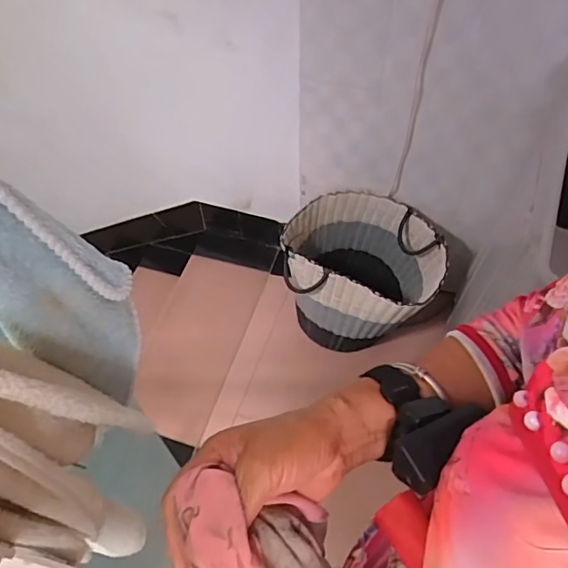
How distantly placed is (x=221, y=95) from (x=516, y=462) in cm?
127.8

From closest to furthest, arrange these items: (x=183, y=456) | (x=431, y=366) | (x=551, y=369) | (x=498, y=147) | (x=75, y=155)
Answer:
(x=551, y=369), (x=431, y=366), (x=498, y=147), (x=183, y=456), (x=75, y=155)

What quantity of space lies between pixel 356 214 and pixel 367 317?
0.305 meters

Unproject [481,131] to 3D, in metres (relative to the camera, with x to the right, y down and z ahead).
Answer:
(0.435, -0.336, 1.140)

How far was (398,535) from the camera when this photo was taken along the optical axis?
33.2 cm

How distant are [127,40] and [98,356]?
40.92 inches

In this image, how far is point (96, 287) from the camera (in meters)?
0.420

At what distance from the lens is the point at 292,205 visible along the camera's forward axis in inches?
60.50

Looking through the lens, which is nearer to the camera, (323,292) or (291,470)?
(291,470)

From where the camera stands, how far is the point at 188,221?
1.750m

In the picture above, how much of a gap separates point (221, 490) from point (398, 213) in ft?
3.777

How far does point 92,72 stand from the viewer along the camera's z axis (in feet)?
4.489

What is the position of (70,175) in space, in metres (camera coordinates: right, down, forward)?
(-0.711, -0.362, 1.720)

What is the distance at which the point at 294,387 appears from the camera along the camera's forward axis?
139.4cm

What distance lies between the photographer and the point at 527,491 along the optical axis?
0.244 meters

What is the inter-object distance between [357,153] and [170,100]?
1.750 feet

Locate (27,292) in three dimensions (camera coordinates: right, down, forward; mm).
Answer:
(-180, 6, 362)

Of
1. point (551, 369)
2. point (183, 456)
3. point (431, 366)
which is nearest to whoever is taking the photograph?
point (551, 369)

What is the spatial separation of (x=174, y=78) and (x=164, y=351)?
29.85 inches

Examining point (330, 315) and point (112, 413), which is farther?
point (330, 315)

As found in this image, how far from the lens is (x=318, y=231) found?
57.39 inches

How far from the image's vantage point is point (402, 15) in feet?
2.950

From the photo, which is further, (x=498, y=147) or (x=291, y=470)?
(x=498, y=147)
